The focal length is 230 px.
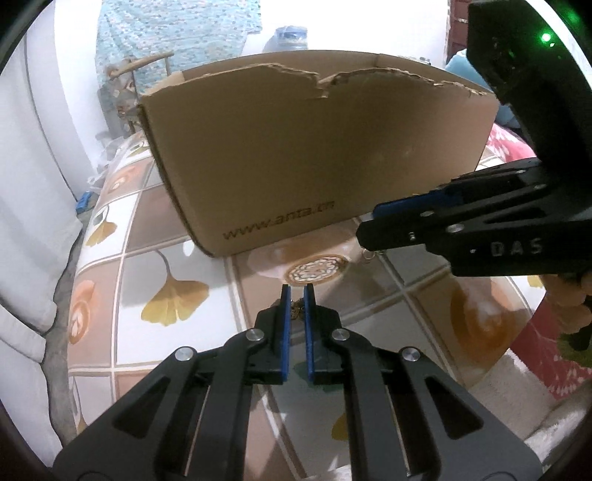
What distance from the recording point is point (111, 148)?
1.078 meters

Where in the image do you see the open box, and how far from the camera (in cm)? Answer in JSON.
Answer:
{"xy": [296, 148], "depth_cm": 11.1}

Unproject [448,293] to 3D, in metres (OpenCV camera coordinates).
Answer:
(0.103, 0.039, 0.127)

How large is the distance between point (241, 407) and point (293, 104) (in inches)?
4.63

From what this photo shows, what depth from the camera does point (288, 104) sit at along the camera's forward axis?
0.299ft

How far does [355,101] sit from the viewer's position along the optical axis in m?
0.100

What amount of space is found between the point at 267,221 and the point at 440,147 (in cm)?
15.3

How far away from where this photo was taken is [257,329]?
0.279 ft

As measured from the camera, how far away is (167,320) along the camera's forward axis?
4.82 inches

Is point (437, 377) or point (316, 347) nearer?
point (437, 377)

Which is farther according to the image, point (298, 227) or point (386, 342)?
point (298, 227)

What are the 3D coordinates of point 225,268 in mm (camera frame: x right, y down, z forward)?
(-49, 22, 150)

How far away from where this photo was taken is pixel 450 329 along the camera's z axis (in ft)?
0.363

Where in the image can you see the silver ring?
(367,254)

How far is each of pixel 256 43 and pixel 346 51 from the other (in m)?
1.654

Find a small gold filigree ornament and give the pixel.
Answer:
(296, 313)

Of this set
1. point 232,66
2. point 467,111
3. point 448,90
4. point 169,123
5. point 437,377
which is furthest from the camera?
point 232,66

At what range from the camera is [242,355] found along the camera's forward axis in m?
0.070

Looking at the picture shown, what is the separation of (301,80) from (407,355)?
0.387ft

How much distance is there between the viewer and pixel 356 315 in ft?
0.408
